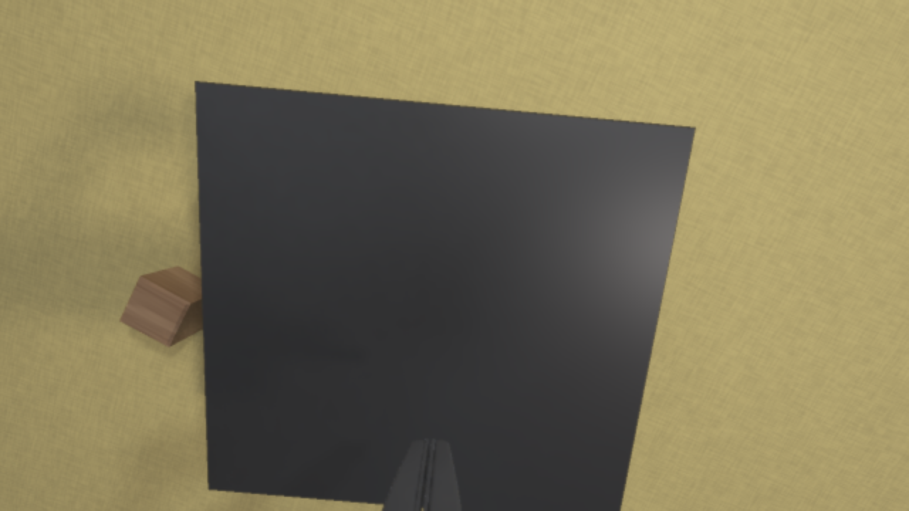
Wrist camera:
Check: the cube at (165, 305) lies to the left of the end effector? yes
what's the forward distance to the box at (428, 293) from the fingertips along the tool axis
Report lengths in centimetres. 5.2cm
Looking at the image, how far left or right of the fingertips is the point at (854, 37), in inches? right 9.1in
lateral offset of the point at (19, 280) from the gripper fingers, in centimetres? left 27.9cm
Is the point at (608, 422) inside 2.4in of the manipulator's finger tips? no
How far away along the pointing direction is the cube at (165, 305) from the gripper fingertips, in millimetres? 91mm
